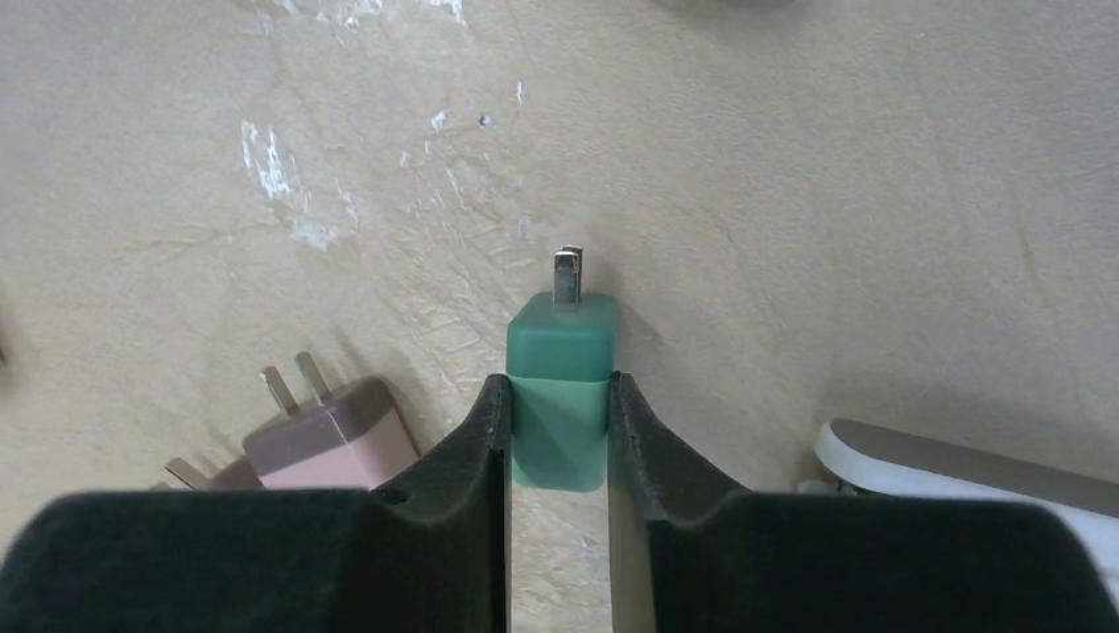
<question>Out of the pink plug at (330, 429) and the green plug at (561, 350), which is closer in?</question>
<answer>green plug</answer>
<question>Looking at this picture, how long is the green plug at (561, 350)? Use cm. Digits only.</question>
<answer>6.0</answer>
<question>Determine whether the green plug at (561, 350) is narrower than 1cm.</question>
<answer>No.</answer>
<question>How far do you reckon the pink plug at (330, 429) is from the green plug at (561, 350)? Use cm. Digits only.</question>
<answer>8.1</answer>
